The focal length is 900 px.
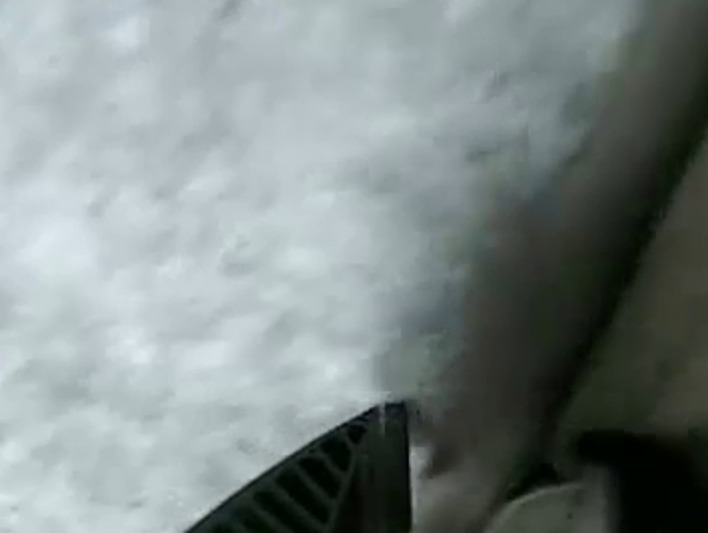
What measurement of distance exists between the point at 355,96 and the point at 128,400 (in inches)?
2.11

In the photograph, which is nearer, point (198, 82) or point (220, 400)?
point (198, 82)

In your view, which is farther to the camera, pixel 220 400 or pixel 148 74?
pixel 220 400

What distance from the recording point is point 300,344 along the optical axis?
0.335ft

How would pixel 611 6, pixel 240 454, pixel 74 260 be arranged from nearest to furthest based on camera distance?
1. pixel 611 6
2. pixel 74 260
3. pixel 240 454

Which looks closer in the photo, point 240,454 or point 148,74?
point 148,74

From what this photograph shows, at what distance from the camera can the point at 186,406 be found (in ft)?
0.370

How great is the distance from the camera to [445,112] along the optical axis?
3.09 inches

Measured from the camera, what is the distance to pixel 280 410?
0.111 m

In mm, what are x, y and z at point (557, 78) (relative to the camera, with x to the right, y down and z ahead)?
(17, -16, 75)

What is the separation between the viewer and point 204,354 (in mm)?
105

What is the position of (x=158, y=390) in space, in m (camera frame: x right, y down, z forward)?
(-0.023, 0.015, 0.111)

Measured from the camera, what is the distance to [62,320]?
104 millimetres

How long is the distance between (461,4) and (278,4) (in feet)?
0.048

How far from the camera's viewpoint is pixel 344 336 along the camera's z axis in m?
0.100

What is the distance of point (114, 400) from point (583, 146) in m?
0.066

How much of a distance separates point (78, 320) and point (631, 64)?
6.5cm

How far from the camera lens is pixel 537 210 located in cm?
8.5

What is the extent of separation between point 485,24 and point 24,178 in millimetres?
47

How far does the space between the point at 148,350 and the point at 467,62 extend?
5.2cm

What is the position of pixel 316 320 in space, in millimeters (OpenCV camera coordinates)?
(-4, 6, 99)

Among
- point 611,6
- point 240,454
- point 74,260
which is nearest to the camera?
point 611,6

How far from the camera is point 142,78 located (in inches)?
3.18
